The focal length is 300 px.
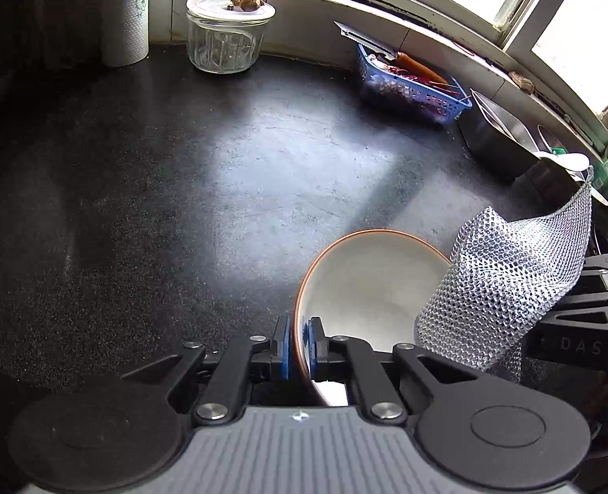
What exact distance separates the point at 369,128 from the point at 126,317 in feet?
0.988

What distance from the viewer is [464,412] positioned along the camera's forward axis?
51mm

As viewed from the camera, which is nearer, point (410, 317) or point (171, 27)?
point (410, 317)

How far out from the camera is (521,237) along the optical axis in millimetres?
136

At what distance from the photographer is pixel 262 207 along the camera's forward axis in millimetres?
227

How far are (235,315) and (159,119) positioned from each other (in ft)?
0.664

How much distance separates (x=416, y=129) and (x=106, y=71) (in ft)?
1.340

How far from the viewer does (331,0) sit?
0.289m

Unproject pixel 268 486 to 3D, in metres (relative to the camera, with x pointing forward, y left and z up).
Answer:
(0.037, 0.006, -0.039)

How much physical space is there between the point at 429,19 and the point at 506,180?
0.279m

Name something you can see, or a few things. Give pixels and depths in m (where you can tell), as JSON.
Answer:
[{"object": "paper roll", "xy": [126, 22], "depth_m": 0.228}, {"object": "silvery mesh scrubbing cloth", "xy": [496, 281]}, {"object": "glass jar", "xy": [225, 38]}, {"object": "white bowl", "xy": [364, 288], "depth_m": 0.163}, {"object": "metal container", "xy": [496, 137], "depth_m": 0.322}, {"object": "blue basket", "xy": [413, 86], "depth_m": 0.303}]

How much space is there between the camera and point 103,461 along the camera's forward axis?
0.115ft

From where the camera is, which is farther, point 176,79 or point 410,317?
point 176,79

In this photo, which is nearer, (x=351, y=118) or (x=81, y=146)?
(x=81, y=146)

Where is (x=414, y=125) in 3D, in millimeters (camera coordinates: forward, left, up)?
(350, -145, 160)

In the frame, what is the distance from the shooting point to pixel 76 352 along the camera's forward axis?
0.139 metres

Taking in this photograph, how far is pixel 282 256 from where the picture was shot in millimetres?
212

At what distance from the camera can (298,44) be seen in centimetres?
34.3
